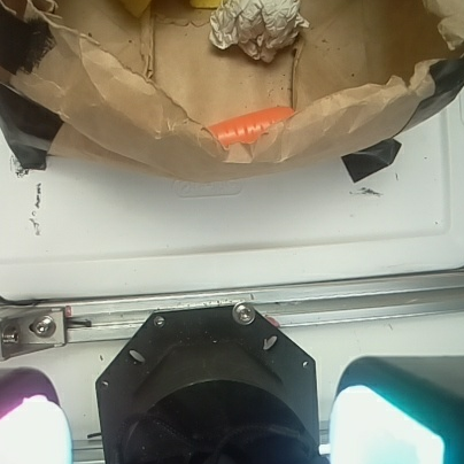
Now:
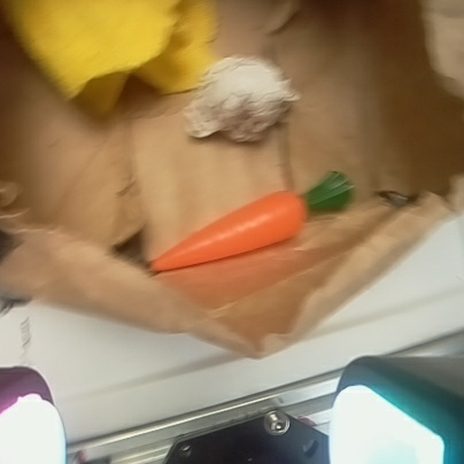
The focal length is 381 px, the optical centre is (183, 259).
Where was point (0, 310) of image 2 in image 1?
[21, 169]
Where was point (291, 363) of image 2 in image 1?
[266, 264]
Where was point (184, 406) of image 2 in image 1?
[164, 284]
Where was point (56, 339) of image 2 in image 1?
[63, 204]
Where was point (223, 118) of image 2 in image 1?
[241, 30]
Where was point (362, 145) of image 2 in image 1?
[365, 82]
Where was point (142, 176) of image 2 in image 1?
[163, 75]
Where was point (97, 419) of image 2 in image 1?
[86, 282]
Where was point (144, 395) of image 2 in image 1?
[131, 268]
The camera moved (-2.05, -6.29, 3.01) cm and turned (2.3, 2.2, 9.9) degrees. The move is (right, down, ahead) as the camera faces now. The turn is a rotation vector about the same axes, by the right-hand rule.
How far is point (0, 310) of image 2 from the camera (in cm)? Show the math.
Same point in image 1: (21, 169)
Lens distortion: small
With the camera's turn undone = (21, 169) rotated by (-2.3, -2.2, -9.9) degrees = (-7, 214)
Parallax in y = 214 - 310 = -96 px
Pixels from centre = 214 - 259 = -45 px
Depth = (focal length * move down - pixels from centre * move ahead) / parallax = (381 * (-6.29) - (-45) * 3.01) / (-96) = (-2396.49 - (-135.45)) / (-96) = -2261.04 / (-96) = 23.6 cm
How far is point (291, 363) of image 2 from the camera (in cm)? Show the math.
Same point in image 1: (266, 264)
Lens distortion: small
With the camera's turn undone = (266, 264) rotated by (-2.3, -2.2, -9.9) degrees = (252, 266)
Parallax in y = 266 - 363 = -97 px
Pixels from centre = 266 - 259 = 7 px
Depth = (focal length * move down - pixels from centre * move ahead) / parallax = (381 * (-6.29) - 7 * 3.01) / (-97) = (-2396.49 - 21.07) / (-97) = -2417.56 / (-97) = 24.9 cm
